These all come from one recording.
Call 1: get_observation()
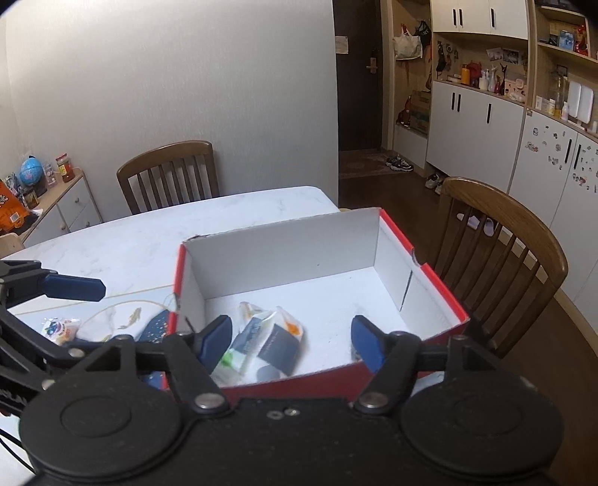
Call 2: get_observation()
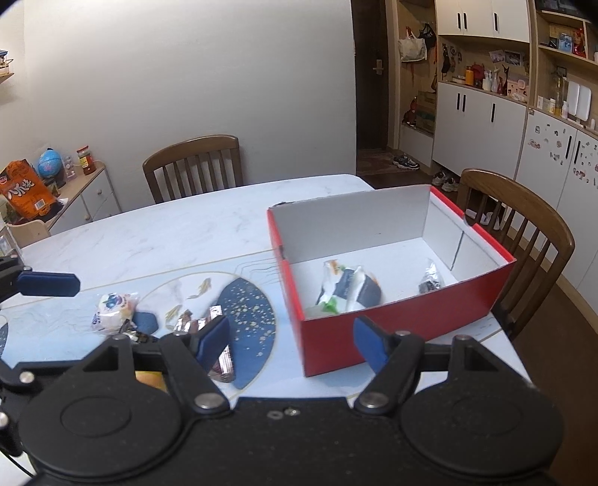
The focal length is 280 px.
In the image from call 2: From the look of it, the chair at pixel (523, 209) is 2.0 feet from the camera.
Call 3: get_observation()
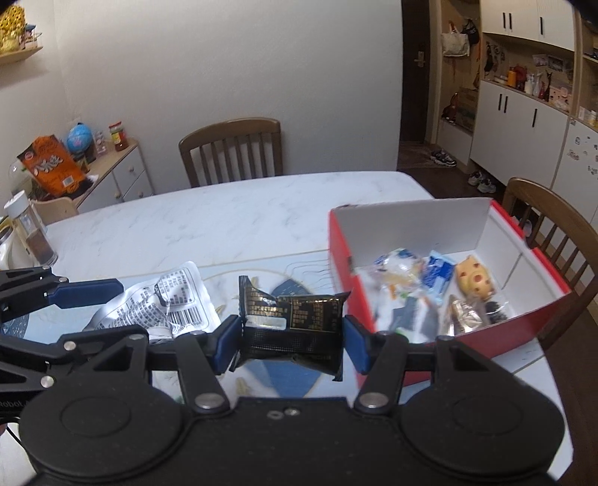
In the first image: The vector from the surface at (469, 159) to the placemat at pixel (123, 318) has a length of 7.5 feet.
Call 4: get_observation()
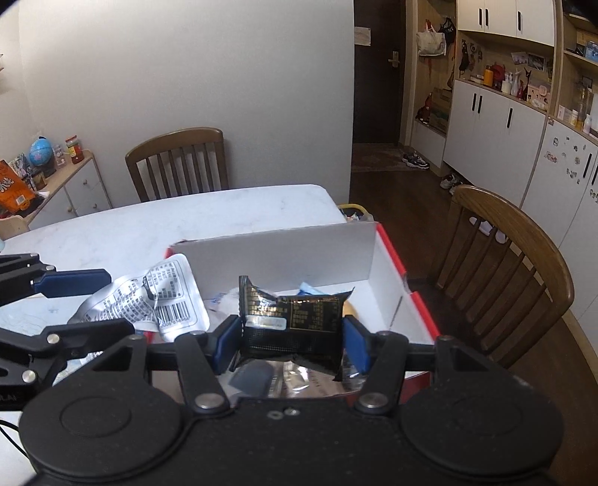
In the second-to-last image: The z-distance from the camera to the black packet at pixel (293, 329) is 0.4 feet.
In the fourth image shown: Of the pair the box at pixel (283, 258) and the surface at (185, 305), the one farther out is the box at pixel (283, 258).
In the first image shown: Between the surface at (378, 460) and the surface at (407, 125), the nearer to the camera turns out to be the surface at (378, 460).
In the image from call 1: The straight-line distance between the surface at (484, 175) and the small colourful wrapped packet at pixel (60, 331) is 7.6 feet.
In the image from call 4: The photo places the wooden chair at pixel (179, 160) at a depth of 3.8 feet.
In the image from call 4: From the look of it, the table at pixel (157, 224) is 1.9 feet from the camera.
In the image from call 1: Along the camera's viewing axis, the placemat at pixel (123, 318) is 1.3 feet out.
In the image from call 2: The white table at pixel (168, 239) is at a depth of 1.8 feet.
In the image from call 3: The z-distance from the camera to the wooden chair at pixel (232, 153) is 4.0 feet.
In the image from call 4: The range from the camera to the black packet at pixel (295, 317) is 0.5 feet.
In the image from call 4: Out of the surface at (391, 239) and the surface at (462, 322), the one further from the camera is the surface at (391, 239).
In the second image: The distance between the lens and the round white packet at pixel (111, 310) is 1.1 feet.
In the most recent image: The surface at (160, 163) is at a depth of 3.7 feet.
